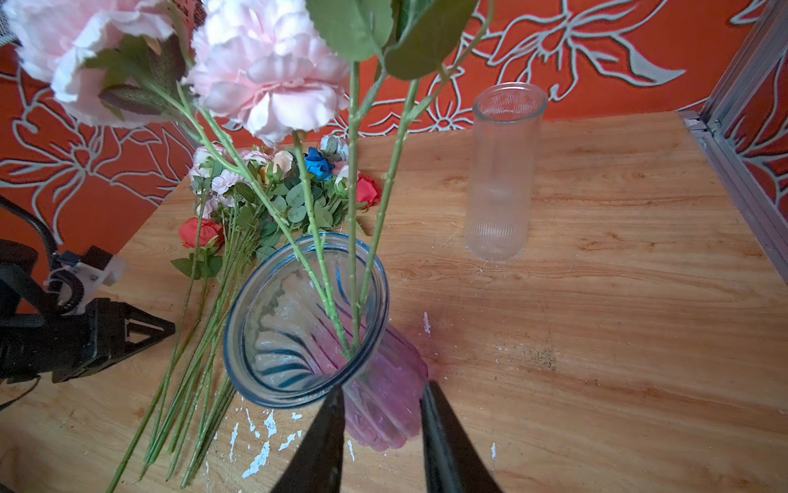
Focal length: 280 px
tool tip to the vase at (x=285, y=363):
10.1 cm
